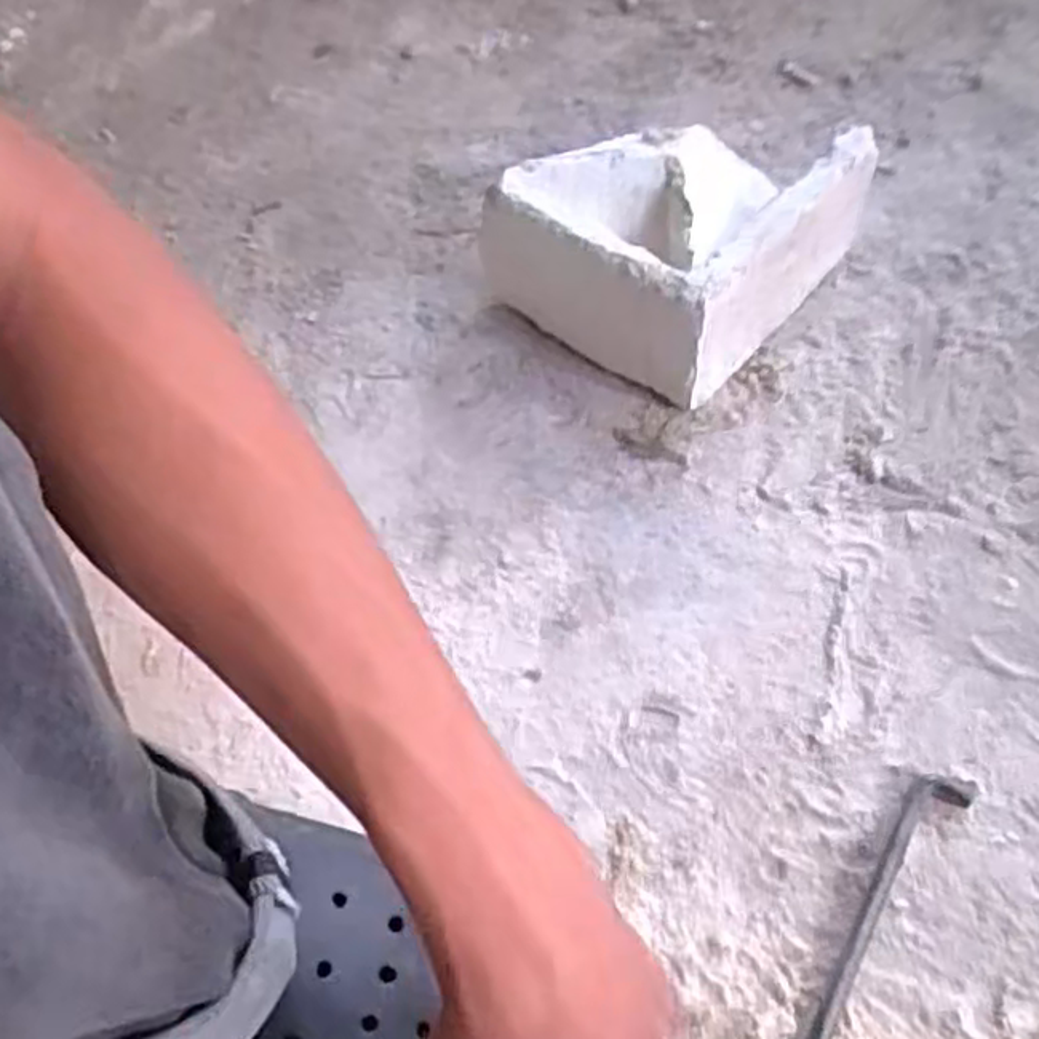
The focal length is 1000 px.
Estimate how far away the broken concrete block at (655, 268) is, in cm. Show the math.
Edge pixels: (480, 235), (855, 235)
Physical span: about 25.1 cm
Apparent span = 855 - 480 = 375 px
Depth = focal length * physical span / apparent span = 1000 * 25.1 / 375 = 66.9 cm
